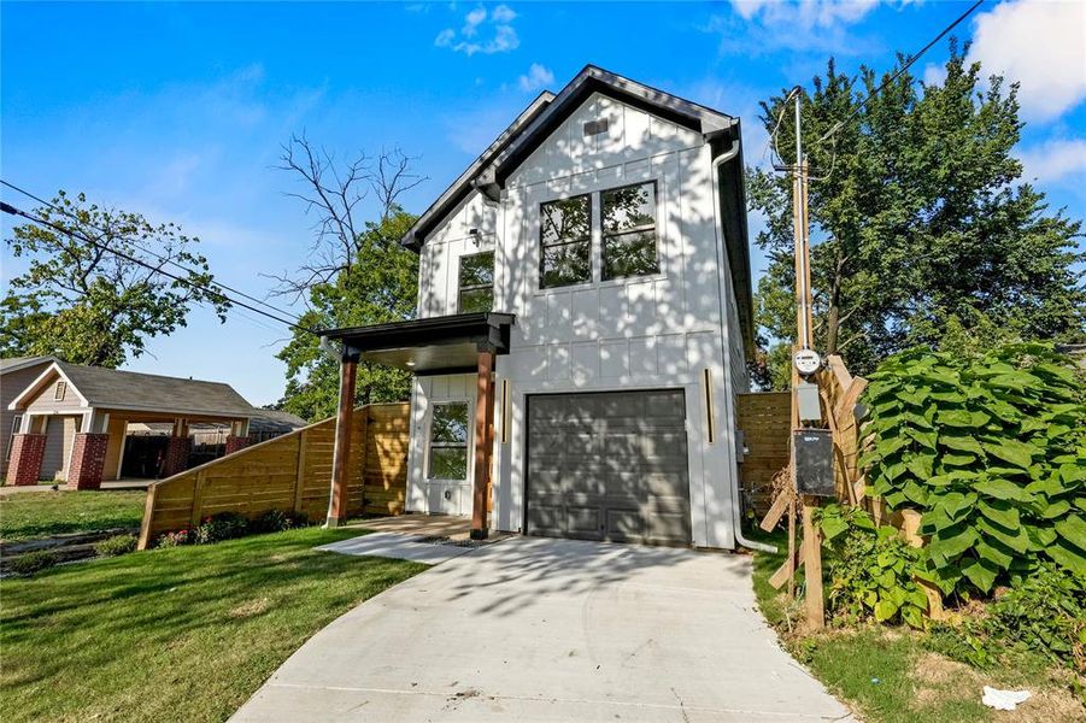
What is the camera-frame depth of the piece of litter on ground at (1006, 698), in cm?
256.2
